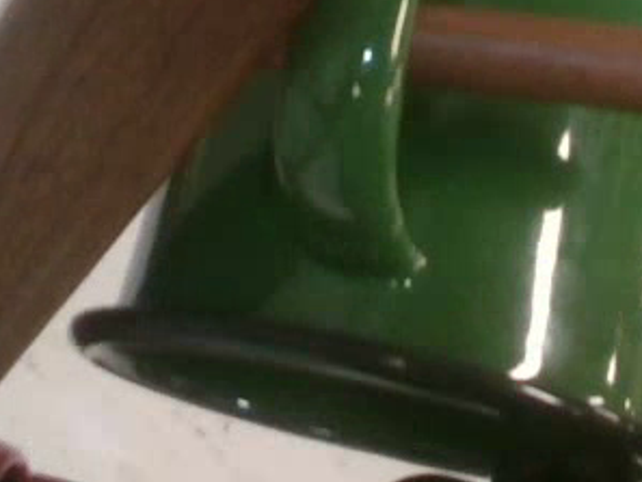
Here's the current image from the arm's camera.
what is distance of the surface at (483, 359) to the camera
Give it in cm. Roughly 13.8 cm.
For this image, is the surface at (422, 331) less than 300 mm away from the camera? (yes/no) Yes.
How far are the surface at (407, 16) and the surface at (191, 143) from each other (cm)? Roughly 2.6 cm.
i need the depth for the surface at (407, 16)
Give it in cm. Roughly 12.6 cm.
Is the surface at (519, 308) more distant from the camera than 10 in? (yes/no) No.
